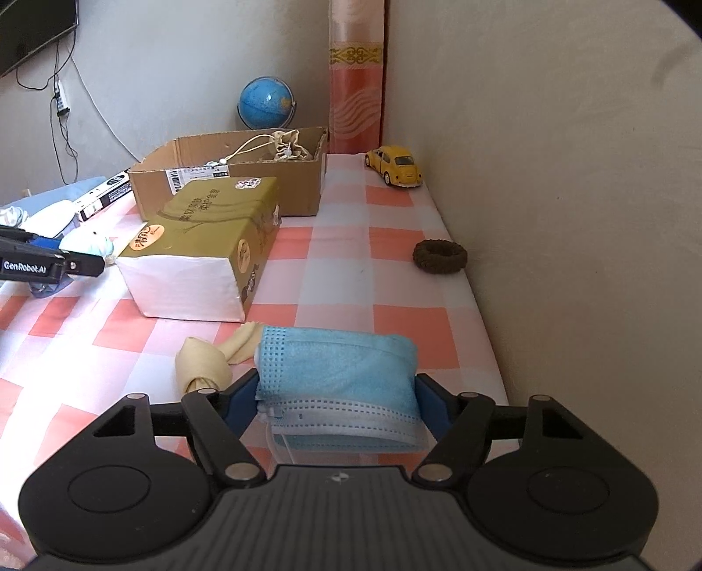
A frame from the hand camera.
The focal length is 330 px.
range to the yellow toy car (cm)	39.7
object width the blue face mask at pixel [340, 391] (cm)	6.0
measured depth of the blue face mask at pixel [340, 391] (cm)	11.6
